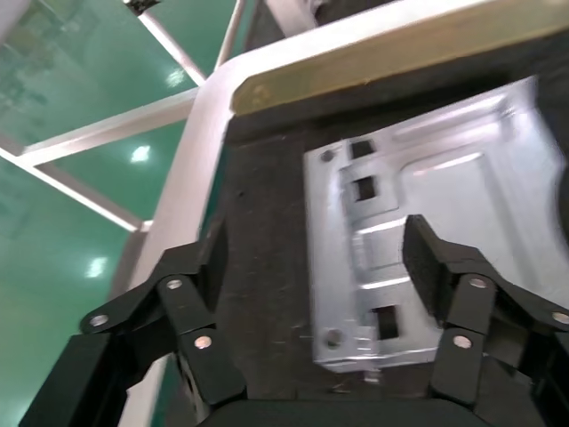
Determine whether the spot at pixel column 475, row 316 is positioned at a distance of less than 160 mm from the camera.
Yes

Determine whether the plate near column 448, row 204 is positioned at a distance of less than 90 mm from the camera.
No

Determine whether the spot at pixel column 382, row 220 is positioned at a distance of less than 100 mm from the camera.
No

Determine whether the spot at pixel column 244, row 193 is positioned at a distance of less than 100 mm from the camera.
No

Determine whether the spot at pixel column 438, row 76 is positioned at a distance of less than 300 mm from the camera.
Yes

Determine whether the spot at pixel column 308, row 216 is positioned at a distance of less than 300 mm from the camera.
Yes

